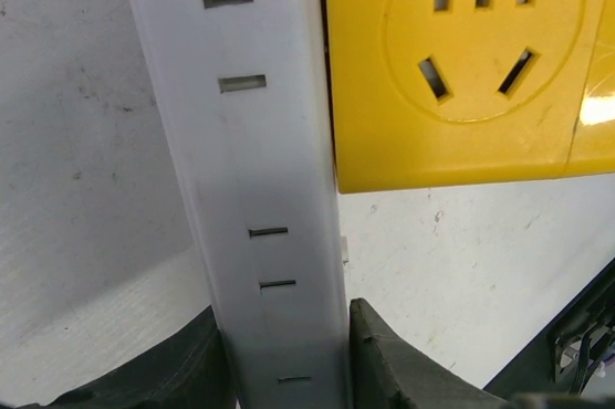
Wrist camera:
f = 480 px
> Suppose the image were accidentally flipped horizontally. Would the white slotted bar then show up to the right or left of the yellow cube adapter?
right
> If this photo were rotated 180 degrees, would the yellow cube adapter end up to the right or left of the white slotted bar?
left
